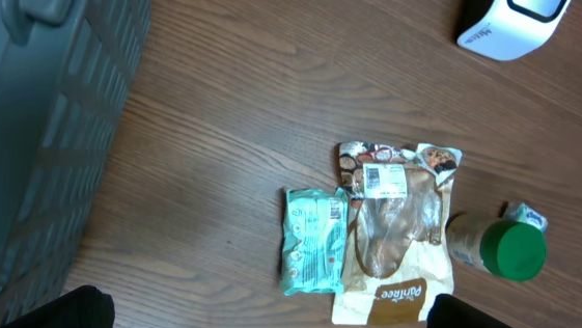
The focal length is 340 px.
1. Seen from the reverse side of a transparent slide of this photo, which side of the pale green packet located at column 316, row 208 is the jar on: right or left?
Left
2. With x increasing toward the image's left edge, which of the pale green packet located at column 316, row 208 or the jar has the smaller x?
The jar
